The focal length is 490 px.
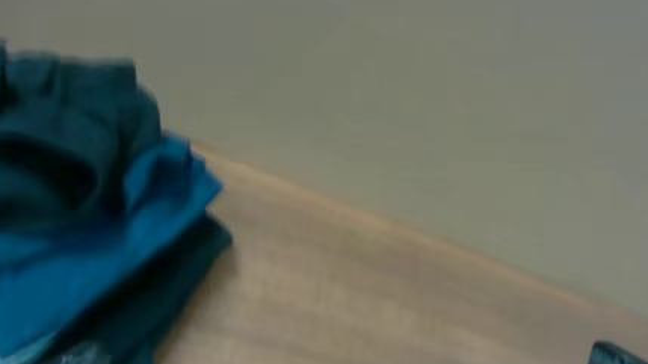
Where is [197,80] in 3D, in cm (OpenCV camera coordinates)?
(-14.0, -11.3, 55.7)

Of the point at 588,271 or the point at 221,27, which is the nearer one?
the point at 221,27

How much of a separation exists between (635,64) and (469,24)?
0.548ft

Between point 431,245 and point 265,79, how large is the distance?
283 millimetres

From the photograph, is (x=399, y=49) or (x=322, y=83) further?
(x=322, y=83)

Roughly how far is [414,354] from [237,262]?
193 mm

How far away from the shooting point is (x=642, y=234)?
1.870ft

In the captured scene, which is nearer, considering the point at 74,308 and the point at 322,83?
the point at 74,308

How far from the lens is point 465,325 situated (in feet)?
1.695

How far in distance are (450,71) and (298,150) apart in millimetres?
197

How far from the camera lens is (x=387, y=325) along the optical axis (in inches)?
18.87

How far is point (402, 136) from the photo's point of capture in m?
0.551

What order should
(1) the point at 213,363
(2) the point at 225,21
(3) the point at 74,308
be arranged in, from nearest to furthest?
(3) the point at 74,308
(1) the point at 213,363
(2) the point at 225,21

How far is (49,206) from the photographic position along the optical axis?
309 mm

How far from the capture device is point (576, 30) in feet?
1.483

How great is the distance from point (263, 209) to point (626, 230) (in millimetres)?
434

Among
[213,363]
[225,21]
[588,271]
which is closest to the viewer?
[213,363]

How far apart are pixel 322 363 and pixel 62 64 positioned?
1.073ft

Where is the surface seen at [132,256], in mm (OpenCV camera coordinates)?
(-126, 49, 330)

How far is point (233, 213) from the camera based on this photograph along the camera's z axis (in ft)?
1.738

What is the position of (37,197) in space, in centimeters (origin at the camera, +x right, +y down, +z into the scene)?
(-17.4, 0.9, 30.6)

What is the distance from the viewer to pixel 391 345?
0.463 m

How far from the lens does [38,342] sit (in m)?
0.287
